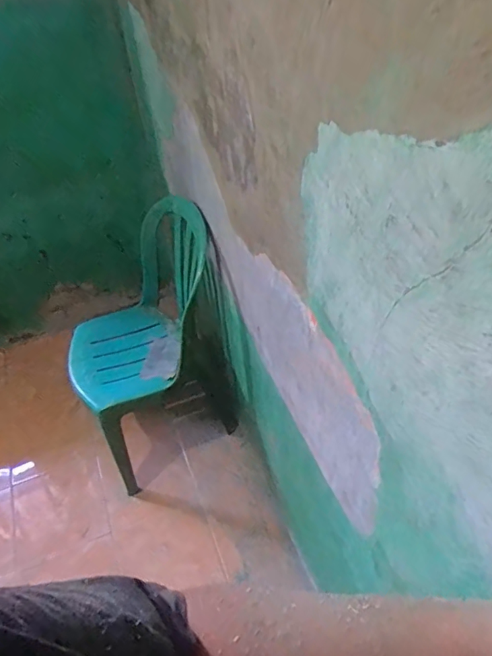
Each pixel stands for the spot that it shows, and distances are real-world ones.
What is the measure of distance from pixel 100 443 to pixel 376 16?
5.498 ft

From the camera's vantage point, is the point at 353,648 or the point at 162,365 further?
the point at 162,365

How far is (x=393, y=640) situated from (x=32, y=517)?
5.431 ft

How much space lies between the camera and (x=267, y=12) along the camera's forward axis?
1.856 feet

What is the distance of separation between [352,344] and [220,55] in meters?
0.509

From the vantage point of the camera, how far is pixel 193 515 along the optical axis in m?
1.540

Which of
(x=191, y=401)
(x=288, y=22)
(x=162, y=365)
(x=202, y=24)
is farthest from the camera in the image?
(x=191, y=401)

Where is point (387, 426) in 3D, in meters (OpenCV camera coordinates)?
(0.174, 0.122, 0.599)

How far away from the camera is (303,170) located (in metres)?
0.602

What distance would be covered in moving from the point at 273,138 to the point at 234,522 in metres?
1.302

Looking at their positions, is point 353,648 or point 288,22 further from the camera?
point 288,22

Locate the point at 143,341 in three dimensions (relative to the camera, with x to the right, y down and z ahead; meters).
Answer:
(-0.333, 0.044, 1.564)

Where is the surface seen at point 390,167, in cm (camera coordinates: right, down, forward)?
(12.8, -14.1, 43.0)

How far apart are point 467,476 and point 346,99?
1.255 ft

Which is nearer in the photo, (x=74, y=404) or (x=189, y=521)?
(x=189, y=521)

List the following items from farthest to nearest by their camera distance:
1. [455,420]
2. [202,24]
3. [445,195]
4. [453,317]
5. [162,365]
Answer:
[162,365], [202,24], [455,420], [453,317], [445,195]

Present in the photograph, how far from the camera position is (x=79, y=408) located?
1.980 m

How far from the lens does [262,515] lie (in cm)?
159.6

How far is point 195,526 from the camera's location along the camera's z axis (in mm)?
1517

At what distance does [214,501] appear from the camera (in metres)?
1.651

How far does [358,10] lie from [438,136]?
14.5cm

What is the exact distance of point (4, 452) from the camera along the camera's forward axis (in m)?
1.956

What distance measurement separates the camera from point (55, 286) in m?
2.126
